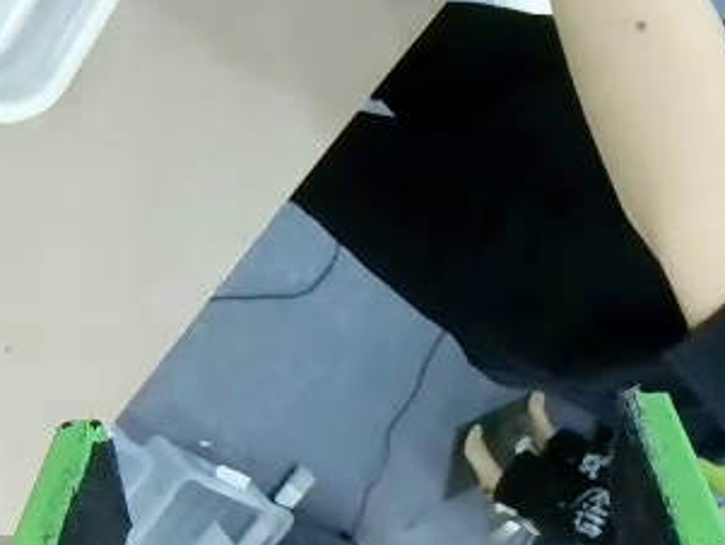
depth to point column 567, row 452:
257 cm
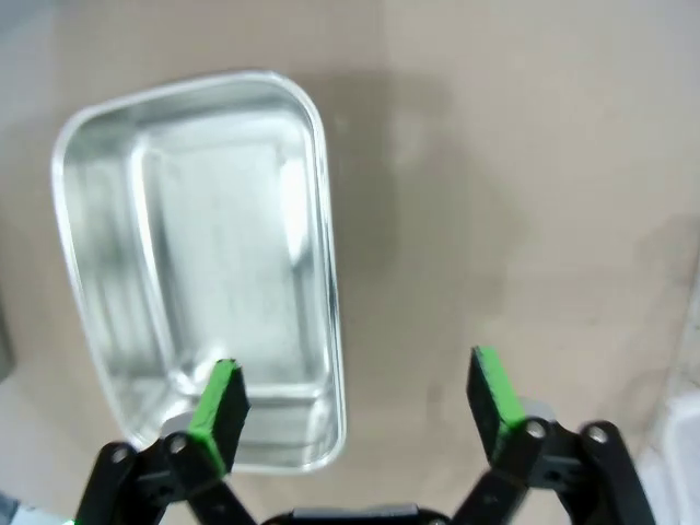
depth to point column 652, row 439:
24 cm
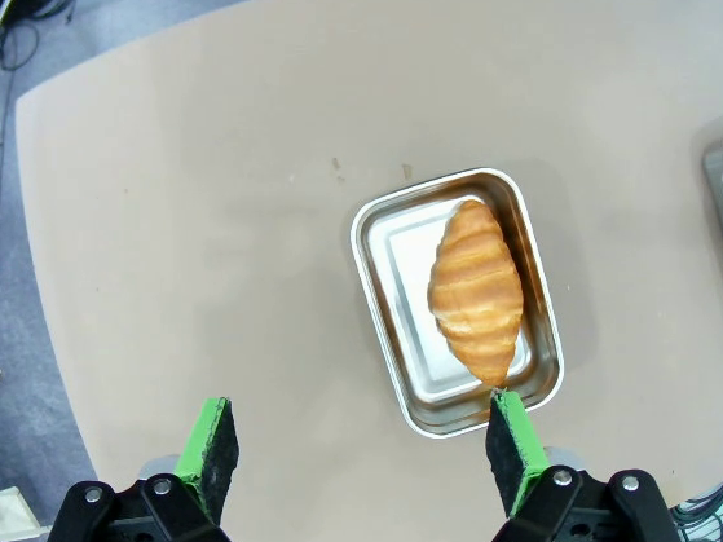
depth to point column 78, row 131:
37 cm
